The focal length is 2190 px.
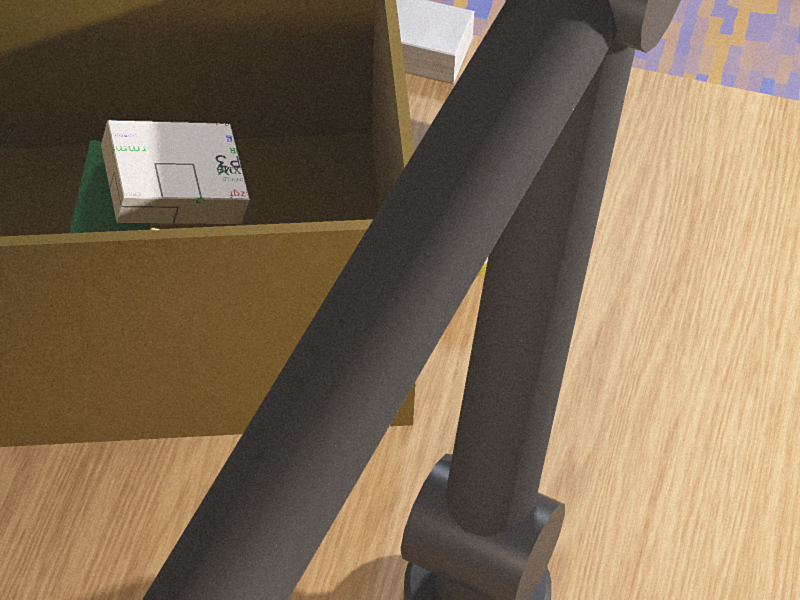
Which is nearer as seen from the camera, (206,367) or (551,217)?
(551,217)

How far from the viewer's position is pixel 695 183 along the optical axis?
1.76 meters

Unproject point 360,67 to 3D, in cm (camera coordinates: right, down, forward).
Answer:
(-3.1, -18.3, 172.1)

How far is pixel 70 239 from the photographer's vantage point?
1.41m

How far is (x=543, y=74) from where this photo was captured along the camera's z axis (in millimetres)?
1084

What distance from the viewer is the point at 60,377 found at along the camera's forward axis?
152.0 centimetres

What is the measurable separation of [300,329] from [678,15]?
1.62 metres

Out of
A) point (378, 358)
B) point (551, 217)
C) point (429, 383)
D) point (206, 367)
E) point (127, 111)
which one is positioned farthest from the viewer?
point (127, 111)

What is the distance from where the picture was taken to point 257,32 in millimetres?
1682

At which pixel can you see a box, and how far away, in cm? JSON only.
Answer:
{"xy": [174, 173], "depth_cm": 154.5}

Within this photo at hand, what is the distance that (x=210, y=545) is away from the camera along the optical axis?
0.99 m

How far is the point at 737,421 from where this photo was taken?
5.279ft

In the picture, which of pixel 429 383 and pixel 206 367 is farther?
pixel 429 383

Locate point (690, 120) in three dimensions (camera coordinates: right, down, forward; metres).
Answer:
(0.239, -0.148, 1.803)

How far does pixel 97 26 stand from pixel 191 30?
0.07m

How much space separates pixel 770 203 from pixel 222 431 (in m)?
0.49

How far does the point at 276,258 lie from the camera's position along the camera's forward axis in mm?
1441

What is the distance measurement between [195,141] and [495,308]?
0.38 meters
